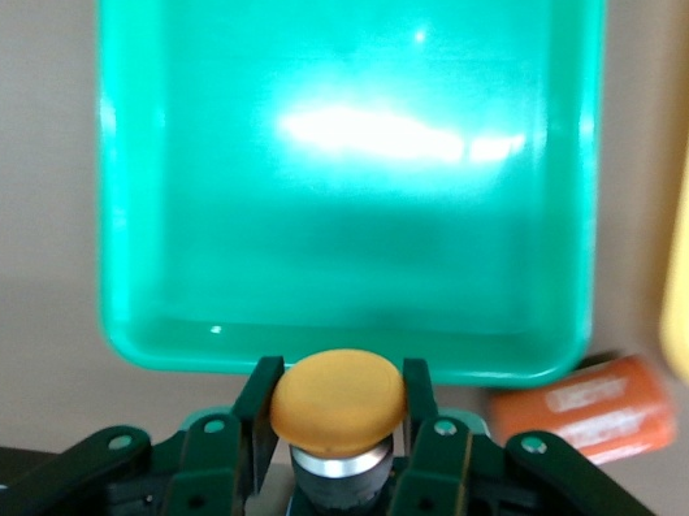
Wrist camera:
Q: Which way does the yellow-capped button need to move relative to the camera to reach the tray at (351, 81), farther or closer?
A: farther
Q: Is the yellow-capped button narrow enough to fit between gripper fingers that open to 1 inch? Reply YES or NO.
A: NO
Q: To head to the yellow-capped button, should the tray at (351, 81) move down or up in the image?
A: down
